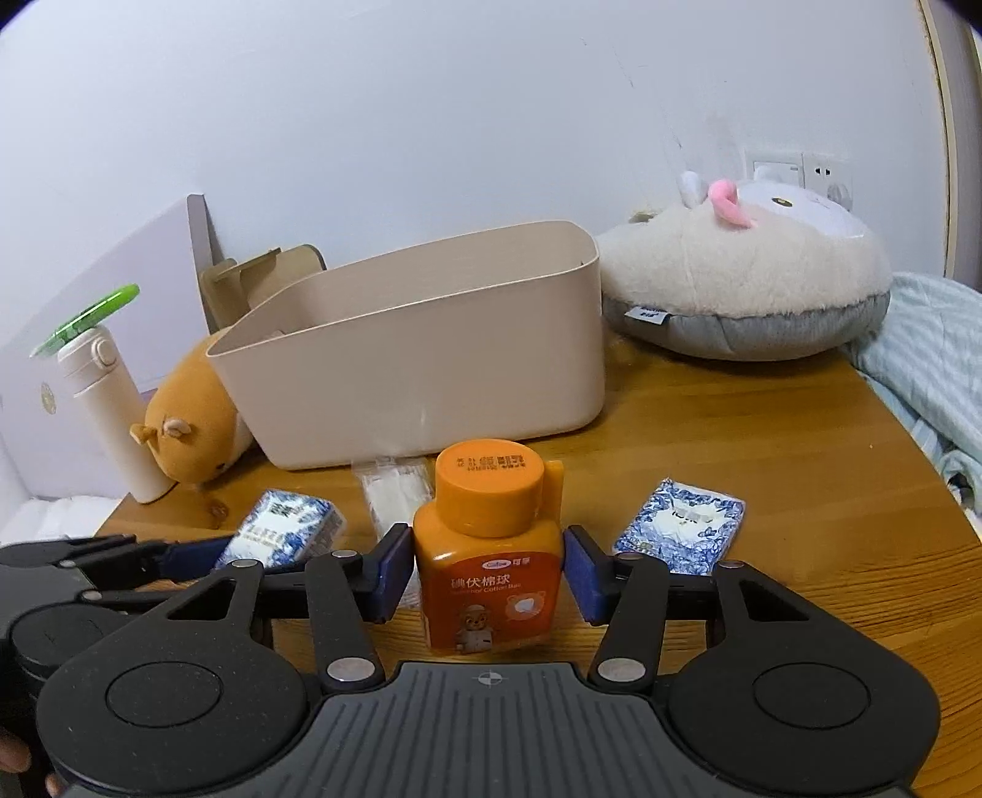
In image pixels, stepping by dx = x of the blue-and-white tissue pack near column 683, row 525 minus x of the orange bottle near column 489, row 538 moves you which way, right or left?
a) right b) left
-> a) right
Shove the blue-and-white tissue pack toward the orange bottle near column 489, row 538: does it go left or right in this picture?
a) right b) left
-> b) left
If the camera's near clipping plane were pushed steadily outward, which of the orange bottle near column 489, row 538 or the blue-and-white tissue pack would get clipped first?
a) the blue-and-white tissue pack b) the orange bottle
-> b) the orange bottle
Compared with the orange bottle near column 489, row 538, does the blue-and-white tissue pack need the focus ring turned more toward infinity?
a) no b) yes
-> b) yes
